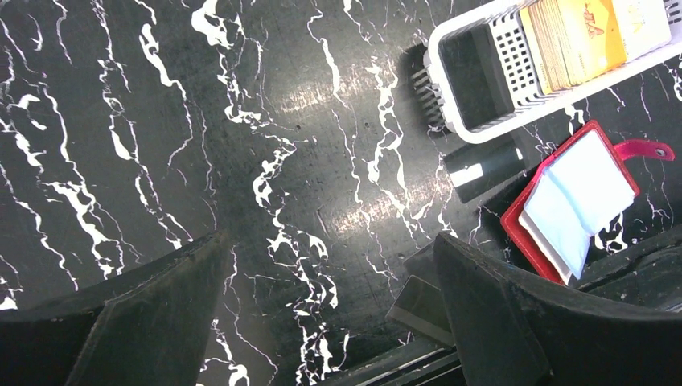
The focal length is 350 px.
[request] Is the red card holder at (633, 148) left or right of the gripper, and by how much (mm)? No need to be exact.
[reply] Right 320 mm.
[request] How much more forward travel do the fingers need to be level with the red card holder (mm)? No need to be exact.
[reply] 191 mm.
